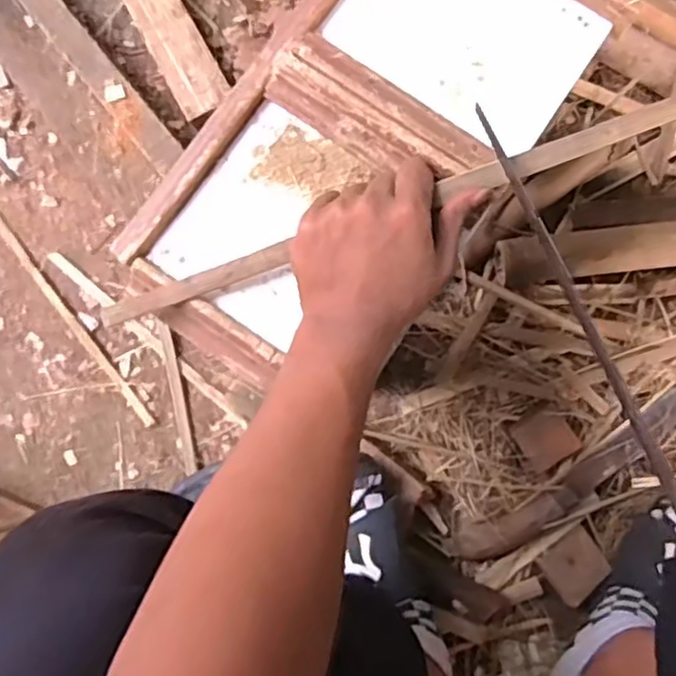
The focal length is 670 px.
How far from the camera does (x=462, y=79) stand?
0.45 metres

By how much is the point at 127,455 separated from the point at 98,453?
0.107 feet

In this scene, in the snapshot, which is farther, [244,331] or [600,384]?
[600,384]

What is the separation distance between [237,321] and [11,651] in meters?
0.21

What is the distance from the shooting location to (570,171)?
689 millimetres

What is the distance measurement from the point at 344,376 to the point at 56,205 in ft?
1.82

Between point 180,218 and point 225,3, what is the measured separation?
0.44 m

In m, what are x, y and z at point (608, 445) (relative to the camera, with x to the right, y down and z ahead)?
(0.295, 0.113, 0.713)

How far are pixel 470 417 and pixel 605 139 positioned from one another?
39.8 cm

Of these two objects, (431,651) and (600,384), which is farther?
(600,384)

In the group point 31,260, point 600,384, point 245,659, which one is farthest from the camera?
point 31,260

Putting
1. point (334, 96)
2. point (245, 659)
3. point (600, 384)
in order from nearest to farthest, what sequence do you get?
point (245, 659) → point (334, 96) → point (600, 384)

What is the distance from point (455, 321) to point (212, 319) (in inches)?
13.55

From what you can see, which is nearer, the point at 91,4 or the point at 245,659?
the point at 245,659

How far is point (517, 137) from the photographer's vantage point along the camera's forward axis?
0.46 m

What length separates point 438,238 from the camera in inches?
16.57

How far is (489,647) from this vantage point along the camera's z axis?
0.73m

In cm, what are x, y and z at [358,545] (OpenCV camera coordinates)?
(2.5, 18.9, 66.2)

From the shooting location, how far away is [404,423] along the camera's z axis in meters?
0.75

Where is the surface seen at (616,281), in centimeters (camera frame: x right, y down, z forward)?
(31.4, -6.5, 71.4)

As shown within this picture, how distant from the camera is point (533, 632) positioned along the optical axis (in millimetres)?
731

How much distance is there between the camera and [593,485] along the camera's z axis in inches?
28.00

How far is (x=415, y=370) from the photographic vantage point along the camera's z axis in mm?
755
